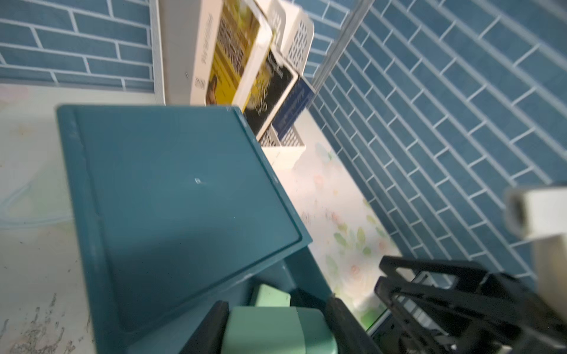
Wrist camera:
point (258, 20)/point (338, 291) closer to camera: point (258, 20)
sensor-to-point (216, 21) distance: 24.3 centimetres
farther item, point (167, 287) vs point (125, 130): point (125, 130)
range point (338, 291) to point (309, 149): 42.5 centimetres
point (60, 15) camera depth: 38.0 centimetres
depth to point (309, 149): 70.1 centimetres
